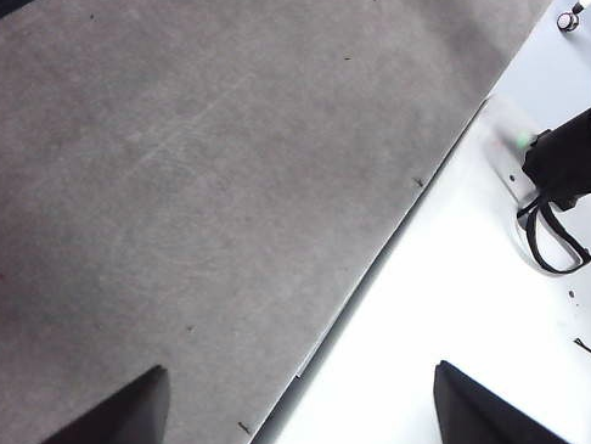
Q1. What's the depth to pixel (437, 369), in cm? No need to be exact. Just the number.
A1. 12

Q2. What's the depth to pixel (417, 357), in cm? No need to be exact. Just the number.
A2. 36

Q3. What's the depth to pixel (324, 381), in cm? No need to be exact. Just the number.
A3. 32

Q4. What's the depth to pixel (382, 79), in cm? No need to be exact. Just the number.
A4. 43

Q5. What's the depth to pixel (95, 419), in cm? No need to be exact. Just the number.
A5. 9

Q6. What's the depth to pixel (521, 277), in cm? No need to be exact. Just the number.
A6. 42

